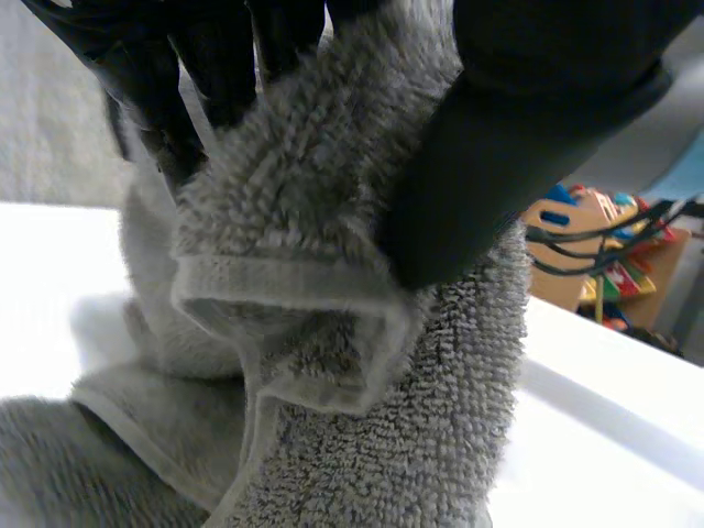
Prompt: Depth to pixel column 36, row 58, please.
A) 56.6 centimetres
B) 83.4 centimetres
Response: A) 56.6 centimetres

Prompt: What distance is pixel column 22, row 140 from the camera at?
A) 58.5 centimetres
B) 99.7 centimetres
Response: A) 58.5 centimetres

Prompt: Tell me how far into the scene pixel column 17, row 80 sits, measured from the camera.
A) 28.1 centimetres
B) 39.7 centimetres
C) 56.1 centimetres
D) 19.9 centimetres
Response: C) 56.1 centimetres

Prompt: So how far away from us is pixel column 90, row 158 in this picture?
A) 92.7 centimetres
B) 64.0 centimetres
C) 44.2 centimetres
D) 30.5 centimetres
Response: B) 64.0 centimetres

Prompt: Estimate depth: pixel column 61, row 128.
A) 60.5 centimetres
B) 35.7 centimetres
C) 12.4 centimetres
D) 21.1 centimetres
Response: A) 60.5 centimetres

Prompt: Range to pixel column 66, row 130?
A) 61.1 centimetres
B) 93.0 centimetres
C) 40.1 centimetres
D) 26.3 centimetres
Response: A) 61.1 centimetres

Prompt: i need the depth for pixel column 47, row 158
A) 93.5 centimetres
B) 60.9 centimetres
Response: B) 60.9 centimetres

Prompt: Pixel column 17, row 80 from pixel column 90, row 158, distance?
A) 6.0 centimetres
B) 12.4 centimetres
Response: B) 12.4 centimetres

